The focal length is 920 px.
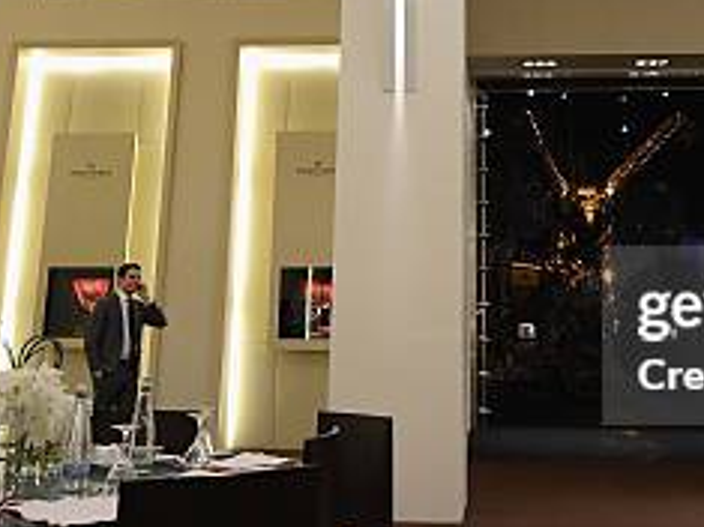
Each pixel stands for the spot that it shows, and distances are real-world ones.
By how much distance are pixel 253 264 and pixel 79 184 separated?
5.48 ft

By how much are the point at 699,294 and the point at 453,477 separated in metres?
1.54

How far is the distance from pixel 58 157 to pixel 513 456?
467 centimetres

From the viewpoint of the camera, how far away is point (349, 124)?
4887 millimetres

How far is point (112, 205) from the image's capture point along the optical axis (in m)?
8.17

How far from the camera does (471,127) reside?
8191mm

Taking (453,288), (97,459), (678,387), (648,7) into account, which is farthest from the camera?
(648,7)

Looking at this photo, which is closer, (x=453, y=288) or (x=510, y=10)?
(x=453, y=288)

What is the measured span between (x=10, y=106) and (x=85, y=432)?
624 cm

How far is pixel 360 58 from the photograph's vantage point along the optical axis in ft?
16.1

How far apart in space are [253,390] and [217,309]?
75cm

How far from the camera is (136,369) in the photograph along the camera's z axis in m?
6.42

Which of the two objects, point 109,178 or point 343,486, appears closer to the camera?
point 343,486

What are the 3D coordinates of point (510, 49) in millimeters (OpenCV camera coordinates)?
(1408, -1896, 7853)

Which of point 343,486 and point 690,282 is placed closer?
point 343,486

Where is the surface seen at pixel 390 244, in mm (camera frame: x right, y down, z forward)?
(212, -113, 4808)

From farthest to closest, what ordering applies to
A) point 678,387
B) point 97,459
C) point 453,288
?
point 453,288 → point 678,387 → point 97,459

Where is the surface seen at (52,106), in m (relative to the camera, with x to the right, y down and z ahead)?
(-2.71, -1.46, 8.53)

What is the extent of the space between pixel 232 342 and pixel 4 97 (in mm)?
2982

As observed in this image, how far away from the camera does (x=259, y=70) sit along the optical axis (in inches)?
328

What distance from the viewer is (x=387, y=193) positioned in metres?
4.83

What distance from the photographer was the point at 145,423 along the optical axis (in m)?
3.13

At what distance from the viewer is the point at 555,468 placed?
698cm
